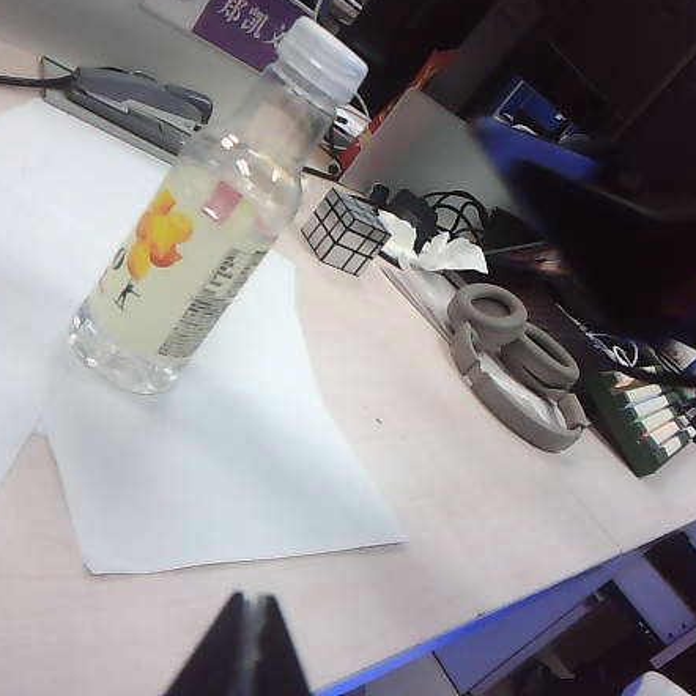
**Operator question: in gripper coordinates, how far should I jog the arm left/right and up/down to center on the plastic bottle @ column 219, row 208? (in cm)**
The sideways and vertical offset from the gripper's axis to the plastic bottle @ column 219, row 208 is 3.9 centimetres left and 3.2 centimetres down.

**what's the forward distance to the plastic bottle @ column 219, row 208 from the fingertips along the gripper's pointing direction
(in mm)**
Along the tool axis, the plastic bottle @ column 219, row 208 sits beyond the tool tip by 238 millimetres.

